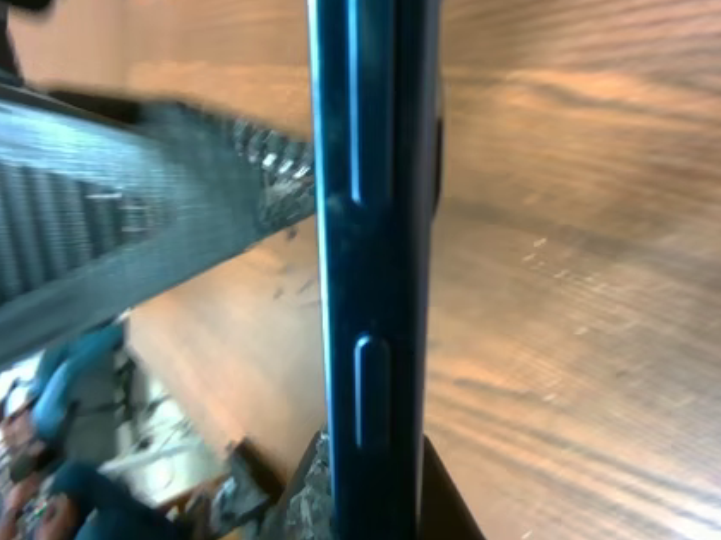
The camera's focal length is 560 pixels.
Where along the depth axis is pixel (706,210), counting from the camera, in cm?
21.7 centimeters

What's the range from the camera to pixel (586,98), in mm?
255 millimeters

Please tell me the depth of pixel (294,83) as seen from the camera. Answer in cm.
45.5 centimeters

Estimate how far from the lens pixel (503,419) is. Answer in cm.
31.0 centimeters

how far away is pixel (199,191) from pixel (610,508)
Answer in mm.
254 millimeters

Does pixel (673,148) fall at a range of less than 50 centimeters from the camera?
yes

